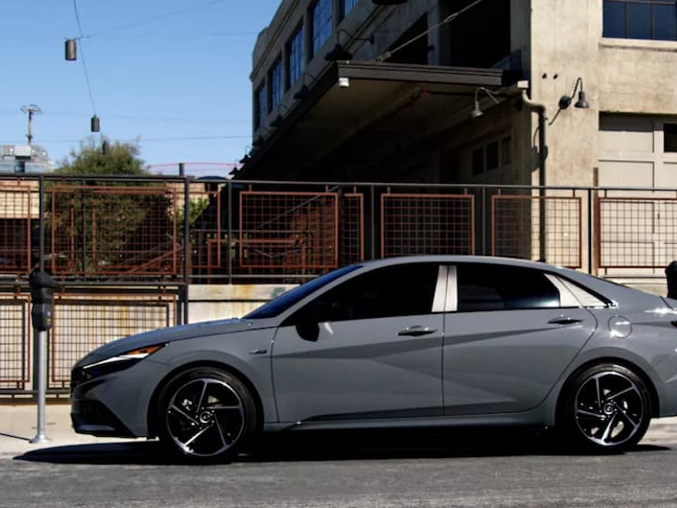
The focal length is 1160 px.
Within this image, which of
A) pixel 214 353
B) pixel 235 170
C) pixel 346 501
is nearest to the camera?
pixel 346 501

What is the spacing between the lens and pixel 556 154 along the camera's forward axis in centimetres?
1763

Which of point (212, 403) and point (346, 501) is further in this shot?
point (212, 403)

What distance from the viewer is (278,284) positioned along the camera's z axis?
544 inches

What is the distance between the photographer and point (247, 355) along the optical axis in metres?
8.59

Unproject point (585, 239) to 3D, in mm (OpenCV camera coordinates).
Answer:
(3275, -190, 15252)

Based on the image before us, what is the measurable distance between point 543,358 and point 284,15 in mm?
34140

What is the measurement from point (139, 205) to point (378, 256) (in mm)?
2792

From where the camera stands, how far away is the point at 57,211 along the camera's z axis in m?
13.2

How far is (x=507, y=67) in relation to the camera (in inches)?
733

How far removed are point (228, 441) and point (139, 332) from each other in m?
4.87

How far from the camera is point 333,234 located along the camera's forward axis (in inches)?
540

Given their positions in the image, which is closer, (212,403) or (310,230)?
(212,403)

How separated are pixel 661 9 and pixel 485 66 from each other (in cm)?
458

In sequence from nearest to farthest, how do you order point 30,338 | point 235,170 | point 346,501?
point 346,501 < point 30,338 < point 235,170

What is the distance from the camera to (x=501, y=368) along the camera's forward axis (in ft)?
29.0

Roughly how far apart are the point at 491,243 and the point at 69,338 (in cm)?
500

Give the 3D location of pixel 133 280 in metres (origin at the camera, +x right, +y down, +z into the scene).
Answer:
(-2.29, 0.30, 13.15)

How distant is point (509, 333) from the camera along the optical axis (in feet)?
29.1

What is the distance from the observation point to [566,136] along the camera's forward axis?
696 inches

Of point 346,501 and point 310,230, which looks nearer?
point 346,501

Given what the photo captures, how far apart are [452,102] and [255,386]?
12.0 metres

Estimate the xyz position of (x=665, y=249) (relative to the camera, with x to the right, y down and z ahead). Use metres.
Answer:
(4.16, -0.05, 14.55)
